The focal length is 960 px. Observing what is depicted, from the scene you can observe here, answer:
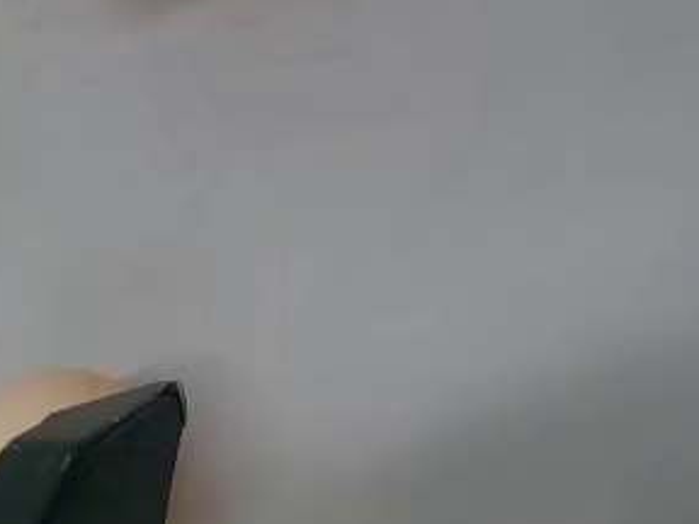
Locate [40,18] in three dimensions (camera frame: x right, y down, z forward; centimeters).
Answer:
(-6.8, -5.4, 22.2)

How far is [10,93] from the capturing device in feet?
0.709

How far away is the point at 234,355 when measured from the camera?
0.182 metres

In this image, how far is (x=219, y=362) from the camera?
18.2cm

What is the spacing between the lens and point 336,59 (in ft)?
0.670

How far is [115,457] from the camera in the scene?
8.0 cm

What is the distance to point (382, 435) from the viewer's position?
0.169m

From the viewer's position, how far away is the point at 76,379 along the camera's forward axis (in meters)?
0.164

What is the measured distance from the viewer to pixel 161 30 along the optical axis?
215 millimetres

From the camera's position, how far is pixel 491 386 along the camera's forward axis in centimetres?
16.8
